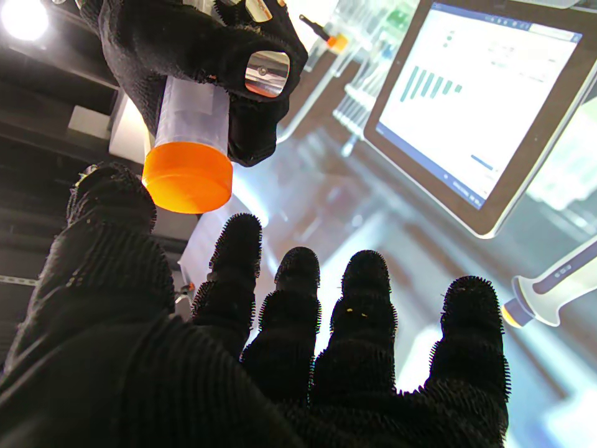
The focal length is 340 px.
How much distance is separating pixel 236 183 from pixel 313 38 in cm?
51.3

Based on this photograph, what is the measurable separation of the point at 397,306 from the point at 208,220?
0.75 m

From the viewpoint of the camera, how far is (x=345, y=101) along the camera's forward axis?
3.002 ft

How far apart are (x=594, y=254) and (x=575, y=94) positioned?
0.26 m

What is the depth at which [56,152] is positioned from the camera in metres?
3.20

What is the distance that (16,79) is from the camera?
3785 mm

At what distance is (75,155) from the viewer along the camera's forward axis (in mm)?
3309

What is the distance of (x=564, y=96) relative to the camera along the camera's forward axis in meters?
0.58

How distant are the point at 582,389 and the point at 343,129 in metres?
0.68

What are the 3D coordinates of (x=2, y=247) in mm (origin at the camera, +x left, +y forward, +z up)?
(2383, 2495, -188)

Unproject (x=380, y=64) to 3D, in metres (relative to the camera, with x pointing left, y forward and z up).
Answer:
(-0.201, 0.863, 0.395)

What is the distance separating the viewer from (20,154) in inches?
120.73

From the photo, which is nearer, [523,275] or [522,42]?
[523,275]

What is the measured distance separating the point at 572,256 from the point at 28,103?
506.6 centimetres

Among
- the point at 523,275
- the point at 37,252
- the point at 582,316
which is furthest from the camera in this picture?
the point at 37,252

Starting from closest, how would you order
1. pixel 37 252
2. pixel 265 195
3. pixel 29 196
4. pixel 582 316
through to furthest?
pixel 582 316 < pixel 265 195 < pixel 37 252 < pixel 29 196

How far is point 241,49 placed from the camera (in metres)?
0.13

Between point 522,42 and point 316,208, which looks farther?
point 316,208

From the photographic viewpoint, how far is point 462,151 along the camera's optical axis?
0.68 meters

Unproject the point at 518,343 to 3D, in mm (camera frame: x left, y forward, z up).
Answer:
(-331, 546, -180)

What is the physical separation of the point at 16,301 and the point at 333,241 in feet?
8.28

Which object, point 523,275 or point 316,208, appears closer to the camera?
point 523,275

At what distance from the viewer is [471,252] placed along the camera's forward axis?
624mm
